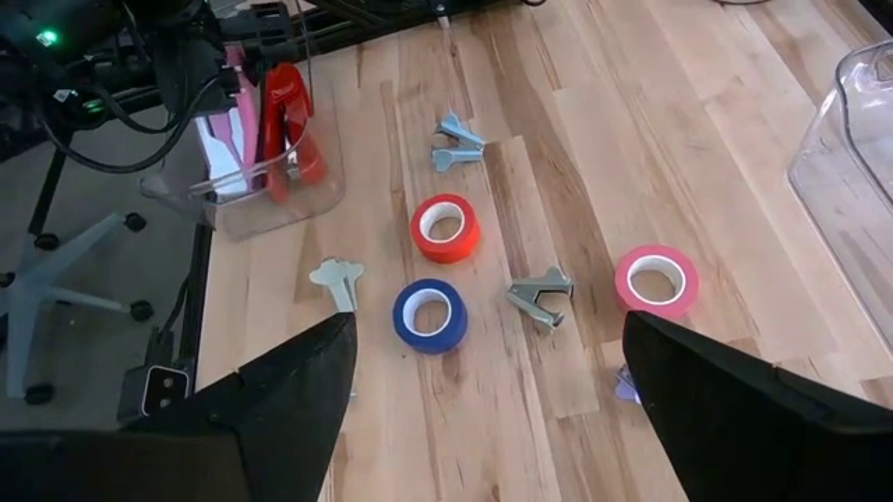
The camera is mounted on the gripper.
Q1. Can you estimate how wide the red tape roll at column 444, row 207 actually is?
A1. The estimated width of the red tape roll at column 444, row 207 is 60 millimeters.

